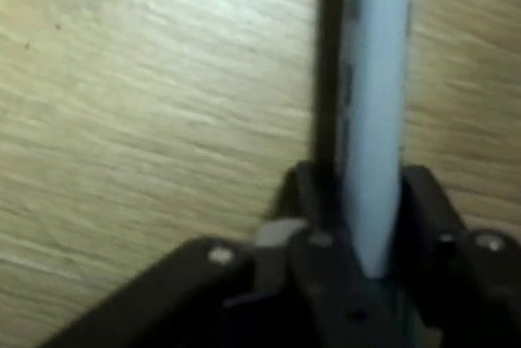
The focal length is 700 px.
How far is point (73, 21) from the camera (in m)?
0.167
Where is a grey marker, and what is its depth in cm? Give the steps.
Pixel: (379, 20)
Edges: (339, 75), (403, 78)
Span in the image = √((403 − 339)² + (78 − 75)²) = 64 px
True span ≈ 1.4 cm
Distance = focal length × true span / span in the image = 700 × 1.4 / 64 = 15.3 cm
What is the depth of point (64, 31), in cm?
16.7
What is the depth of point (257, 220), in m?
0.175
